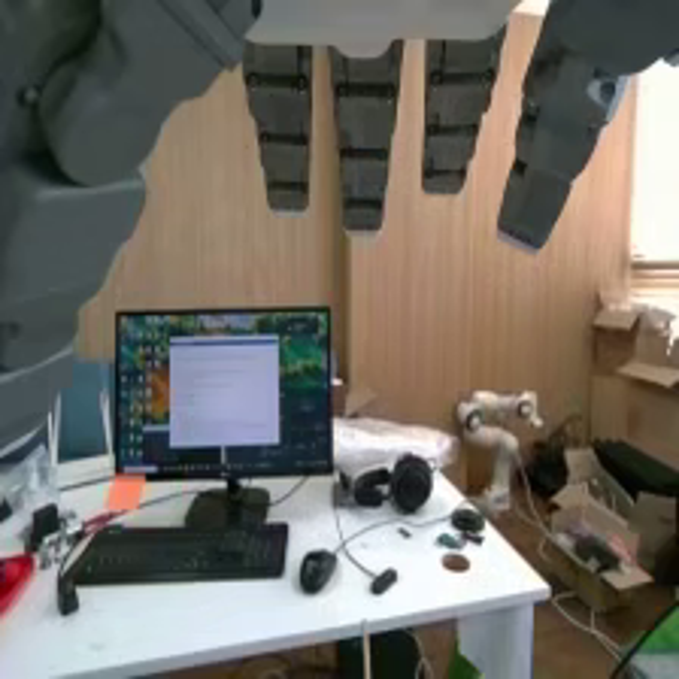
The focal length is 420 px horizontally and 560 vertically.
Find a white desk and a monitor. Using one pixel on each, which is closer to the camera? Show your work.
White desk: at (425, 607), depth ~ 76.5 cm
Monitor: at (225, 398), depth ~ 103.4 cm
Compare the depths: 76.5 < 103.4
Closer to the camera: white desk
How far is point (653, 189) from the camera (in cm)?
310.4
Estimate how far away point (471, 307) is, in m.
2.844
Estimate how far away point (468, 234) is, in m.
2.817
